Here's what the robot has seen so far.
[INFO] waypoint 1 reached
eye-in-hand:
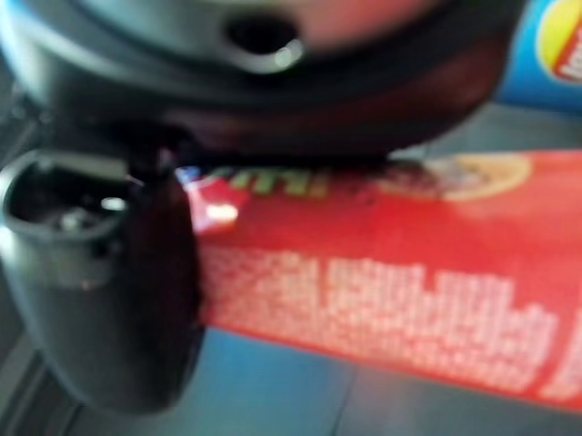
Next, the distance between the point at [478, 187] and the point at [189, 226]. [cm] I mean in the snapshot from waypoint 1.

7.2cm

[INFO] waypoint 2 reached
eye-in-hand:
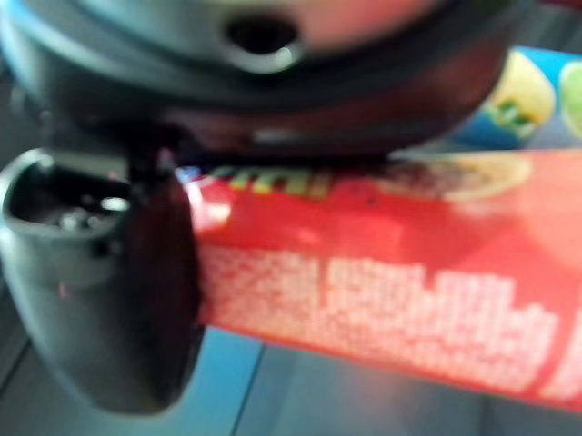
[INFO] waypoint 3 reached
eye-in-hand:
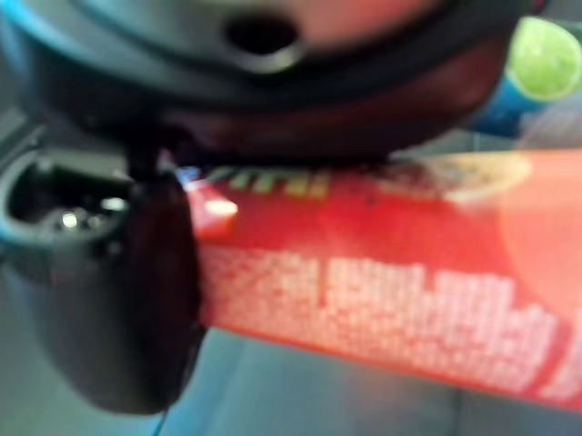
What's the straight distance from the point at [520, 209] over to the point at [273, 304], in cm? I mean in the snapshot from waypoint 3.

6.3cm

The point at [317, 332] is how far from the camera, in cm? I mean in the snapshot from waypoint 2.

7.6cm

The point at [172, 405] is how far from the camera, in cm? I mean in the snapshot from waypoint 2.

8.1cm

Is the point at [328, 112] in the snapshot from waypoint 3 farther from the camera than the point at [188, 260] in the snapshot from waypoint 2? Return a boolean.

false

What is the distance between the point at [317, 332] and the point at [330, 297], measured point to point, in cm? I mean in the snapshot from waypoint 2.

1.2cm

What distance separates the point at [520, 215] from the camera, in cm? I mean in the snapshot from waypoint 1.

6.4cm

